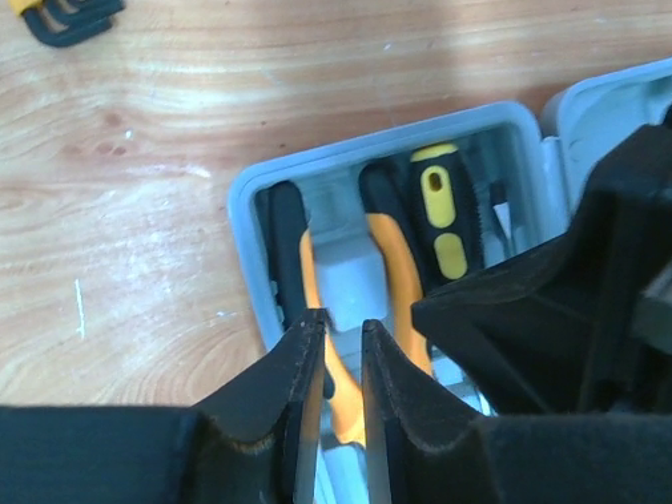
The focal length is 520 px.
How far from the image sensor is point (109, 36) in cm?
18.9

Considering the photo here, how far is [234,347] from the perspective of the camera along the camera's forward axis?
21.5 cm

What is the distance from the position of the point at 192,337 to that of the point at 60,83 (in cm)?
10.6

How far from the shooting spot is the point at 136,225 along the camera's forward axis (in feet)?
0.658

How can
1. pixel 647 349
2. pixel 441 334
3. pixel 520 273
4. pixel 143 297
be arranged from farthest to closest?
1. pixel 143 297
2. pixel 441 334
3. pixel 520 273
4. pixel 647 349

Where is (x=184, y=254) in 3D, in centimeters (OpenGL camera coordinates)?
(-6.0, -0.1, -20.5)

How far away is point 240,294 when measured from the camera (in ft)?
0.695

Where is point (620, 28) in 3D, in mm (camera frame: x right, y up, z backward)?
(122, 96, -221)

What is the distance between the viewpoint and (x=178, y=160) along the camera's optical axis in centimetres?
19.9

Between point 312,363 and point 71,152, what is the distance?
0.140m

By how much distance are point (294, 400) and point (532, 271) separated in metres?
0.077

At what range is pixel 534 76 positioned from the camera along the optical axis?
0.715ft

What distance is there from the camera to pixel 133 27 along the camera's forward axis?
0.190 metres

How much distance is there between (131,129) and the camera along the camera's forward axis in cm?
19.5

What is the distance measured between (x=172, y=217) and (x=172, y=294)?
0.031 metres

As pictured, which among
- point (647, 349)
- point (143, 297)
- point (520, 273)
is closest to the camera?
point (647, 349)

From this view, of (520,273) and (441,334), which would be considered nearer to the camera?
(520,273)

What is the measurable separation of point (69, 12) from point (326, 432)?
0.185 meters

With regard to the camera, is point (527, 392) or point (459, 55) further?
point (459, 55)

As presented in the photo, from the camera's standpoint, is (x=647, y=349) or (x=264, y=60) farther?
(x=264, y=60)

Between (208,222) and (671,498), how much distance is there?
19.0 cm

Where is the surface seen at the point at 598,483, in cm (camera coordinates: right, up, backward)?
(1.6, -1.4, -3.1)

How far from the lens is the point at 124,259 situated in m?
0.202
